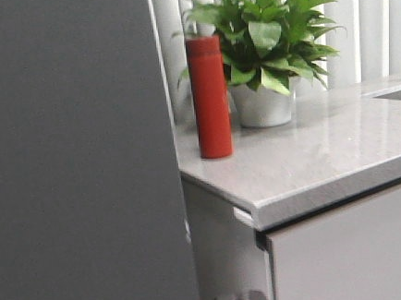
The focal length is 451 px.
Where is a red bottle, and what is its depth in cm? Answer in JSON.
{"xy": [207, 97], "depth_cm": 91.4}
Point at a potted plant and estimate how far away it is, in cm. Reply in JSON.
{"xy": [265, 41], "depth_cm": 100.3}
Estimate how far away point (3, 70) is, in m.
0.423
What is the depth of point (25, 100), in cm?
44.2
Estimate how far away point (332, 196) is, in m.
0.785
